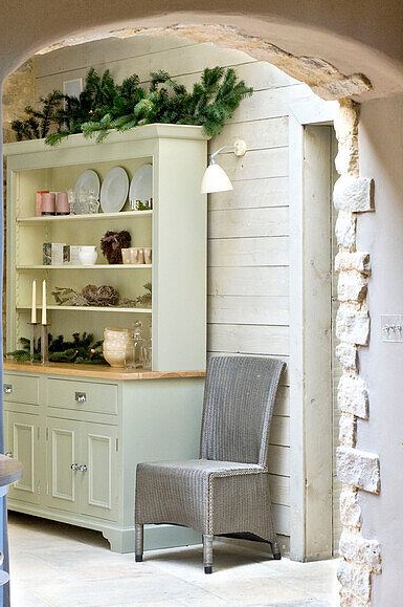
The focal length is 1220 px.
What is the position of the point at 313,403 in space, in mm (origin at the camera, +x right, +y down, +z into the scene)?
(557, 495, 6066)

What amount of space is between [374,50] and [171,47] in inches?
125

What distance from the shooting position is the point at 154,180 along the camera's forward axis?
6529mm

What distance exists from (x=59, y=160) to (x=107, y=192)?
422 mm

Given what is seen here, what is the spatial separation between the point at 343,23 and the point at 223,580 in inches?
116

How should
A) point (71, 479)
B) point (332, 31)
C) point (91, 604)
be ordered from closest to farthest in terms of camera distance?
point (332, 31) < point (91, 604) < point (71, 479)

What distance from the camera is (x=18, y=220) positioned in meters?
7.73

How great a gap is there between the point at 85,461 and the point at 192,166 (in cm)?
171

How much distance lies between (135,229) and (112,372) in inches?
38.7

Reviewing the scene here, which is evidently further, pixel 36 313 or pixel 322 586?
pixel 36 313

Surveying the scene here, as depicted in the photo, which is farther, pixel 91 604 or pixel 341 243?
pixel 91 604

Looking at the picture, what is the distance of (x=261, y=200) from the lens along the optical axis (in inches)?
250

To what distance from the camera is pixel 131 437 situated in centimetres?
639

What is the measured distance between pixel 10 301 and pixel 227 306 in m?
1.81

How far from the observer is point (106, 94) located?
7.08m

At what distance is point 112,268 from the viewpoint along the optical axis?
23.3 feet

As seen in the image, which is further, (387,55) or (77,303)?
(77,303)

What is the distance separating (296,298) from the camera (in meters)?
6.10

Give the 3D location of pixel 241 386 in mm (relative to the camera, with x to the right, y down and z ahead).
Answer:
(205, 426, 6287)

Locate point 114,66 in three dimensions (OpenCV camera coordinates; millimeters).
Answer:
(-528, -1437, 7434)

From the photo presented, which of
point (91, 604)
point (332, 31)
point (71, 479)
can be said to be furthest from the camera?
point (71, 479)

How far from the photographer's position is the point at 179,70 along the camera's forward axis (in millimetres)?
6907

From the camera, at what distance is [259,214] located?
20.9 ft
